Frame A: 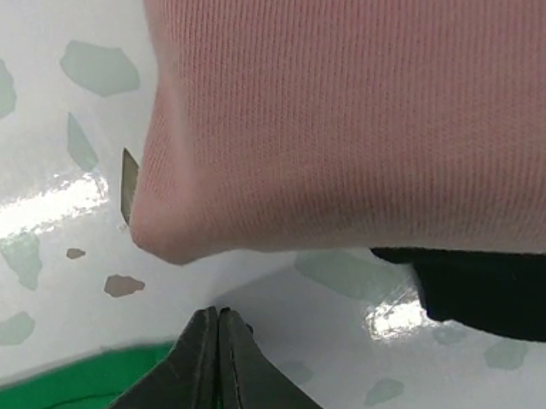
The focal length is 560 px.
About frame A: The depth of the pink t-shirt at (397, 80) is 0.071 m.
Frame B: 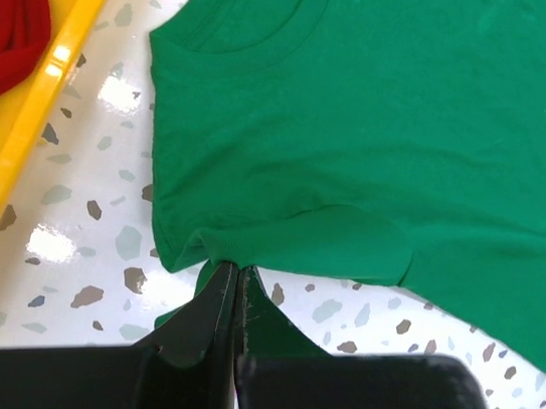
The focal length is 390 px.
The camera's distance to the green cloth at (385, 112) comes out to 0.325 m.
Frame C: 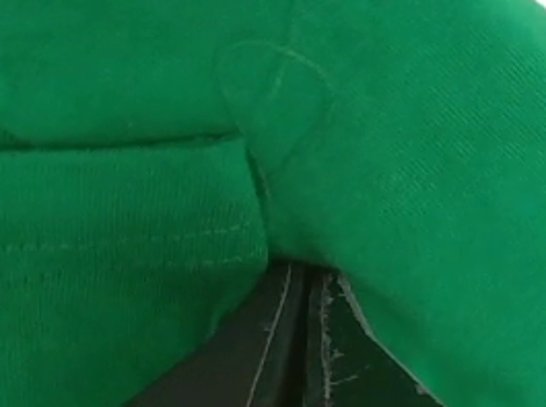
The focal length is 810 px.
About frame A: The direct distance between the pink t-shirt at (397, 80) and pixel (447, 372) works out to 0.104 m.
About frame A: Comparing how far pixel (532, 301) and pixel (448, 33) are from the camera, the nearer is pixel (448, 33).
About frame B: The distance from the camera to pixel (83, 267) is 0.264 m.
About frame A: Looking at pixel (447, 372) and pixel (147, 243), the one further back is pixel (447, 372).
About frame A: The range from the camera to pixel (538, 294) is 0.126 m.
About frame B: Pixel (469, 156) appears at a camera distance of 0.355 m.
